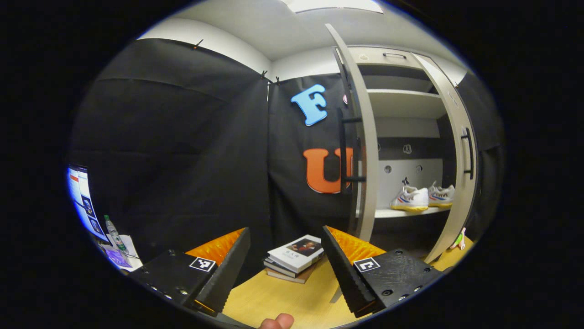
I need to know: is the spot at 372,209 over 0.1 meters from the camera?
yes

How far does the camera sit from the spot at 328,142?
About 87.5 centimeters from the camera.

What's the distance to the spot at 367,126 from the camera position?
About 16.4 centimeters.

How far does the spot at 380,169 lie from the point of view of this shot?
I'd estimate 57.9 centimeters.

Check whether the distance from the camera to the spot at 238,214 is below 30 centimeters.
no

